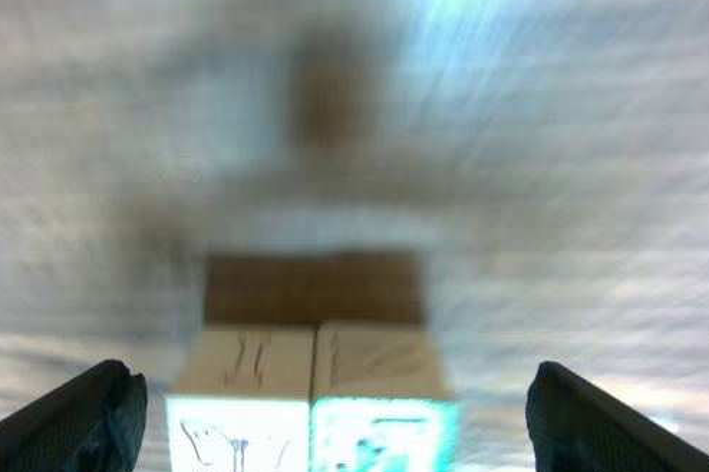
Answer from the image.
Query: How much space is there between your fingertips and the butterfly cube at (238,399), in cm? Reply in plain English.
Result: The gap between the jaw tips and the butterfly cube at (238,399) is about 1.9 centimetres.
